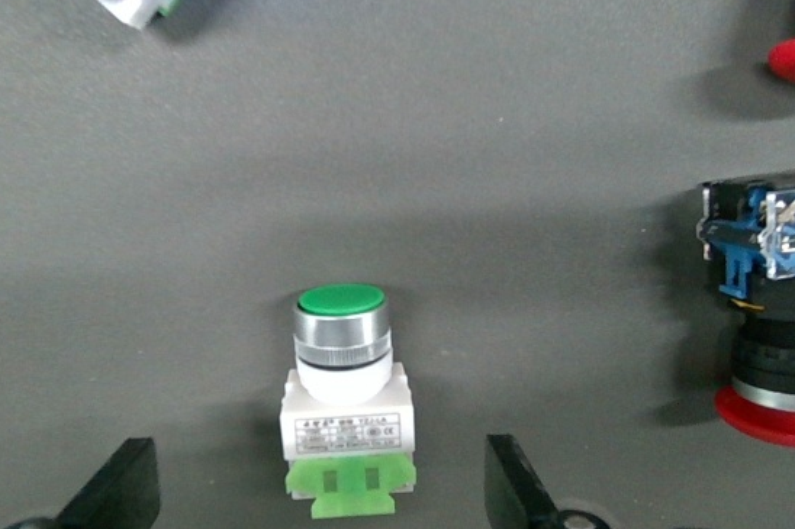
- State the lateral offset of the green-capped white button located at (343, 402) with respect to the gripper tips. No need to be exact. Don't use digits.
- six millimetres to the right
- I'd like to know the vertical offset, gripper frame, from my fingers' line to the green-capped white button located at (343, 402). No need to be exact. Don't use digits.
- twenty-four millimetres up
